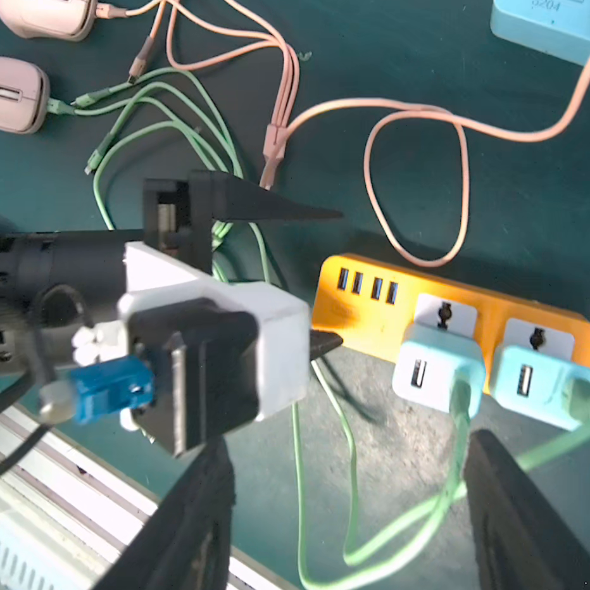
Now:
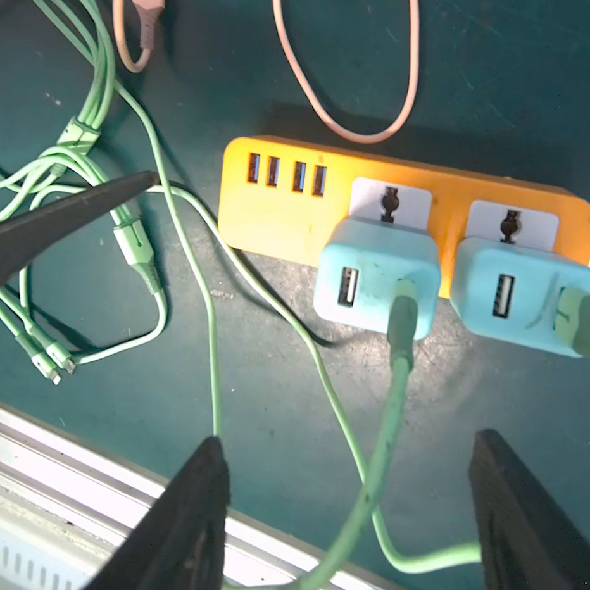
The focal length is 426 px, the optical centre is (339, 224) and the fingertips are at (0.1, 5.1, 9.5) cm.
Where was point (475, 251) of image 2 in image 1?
[506, 350]
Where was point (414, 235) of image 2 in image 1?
[463, 339]
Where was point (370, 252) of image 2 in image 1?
[434, 349]
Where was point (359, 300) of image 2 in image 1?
[426, 384]
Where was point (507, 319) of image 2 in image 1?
[527, 398]
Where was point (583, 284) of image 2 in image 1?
[579, 374]
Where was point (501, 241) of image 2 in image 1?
[528, 350]
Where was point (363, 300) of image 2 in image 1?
[428, 384]
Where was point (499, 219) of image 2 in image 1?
[528, 333]
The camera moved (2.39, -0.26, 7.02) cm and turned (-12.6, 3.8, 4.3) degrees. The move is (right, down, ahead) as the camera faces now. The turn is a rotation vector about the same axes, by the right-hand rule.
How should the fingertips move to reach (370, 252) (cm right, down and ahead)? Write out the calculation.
Same point in image 1: (434, 349)
Lens distortion: small
With the camera's turn undone = (434, 349) rotated by (12.6, -3.8, -4.3) degrees = (407, 245)
Parallax in x = 407 - 370 = 37 px
Pixels from centre = 407 - 339 = 68 px
Depth = (focal length × move right - pixels from centre × move ahead) / parallax = (426 × 2.39 - 68 × 7.02) / 37 = (1018.14 - 477.36) / 37 = 540.78 / 37 = 14.6 cm
Right of the camera = (x - centre x) × depth / focal length = (370 - 339) × 14.6 / 426 = 1.1 cm
Down from the camera = (y - centre y) × depth / focal length = (252 - 224) × 14.6 / 426 = 1.0 cm
From the fingertips = (right, down, depth) - fingertips = (1.1, 1.0, 14.6) - (0.1, 5.1, 9.5) = (1.0, -4.1, 5.1) cm
Is that point where the fingertips would close? no
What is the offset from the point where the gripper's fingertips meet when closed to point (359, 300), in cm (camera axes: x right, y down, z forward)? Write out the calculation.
Same point in image 1: (426, 384)
Lens distortion: small
With the camera's turn undone = (426, 384) rotated by (12.6, -3.8, -4.3) degrees = (401, 277)
Parallax in x = 401 - 359 = 42 px
Pixels from centre = 401 - 339 = 62 px
Depth = (focal length × move right - pixels from centre × move ahead) / parallax = (426 × 2.39 - 62 × 7.02) / 42 = (1018.14 - 435.24) / 42 = 582.9 / 42 = 13.9 cm
Right of the camera ≈ 0.7 cm
Down from the camera ≈ 2.3 cm
From the fingertips = (right, down, depth) - fingertips = (0.7, 2.3, 13.9) - (0.1, 5.1, 9.5) = (0.6, -2.8, 4.4) cm
Is that point where the fingertips would close? no
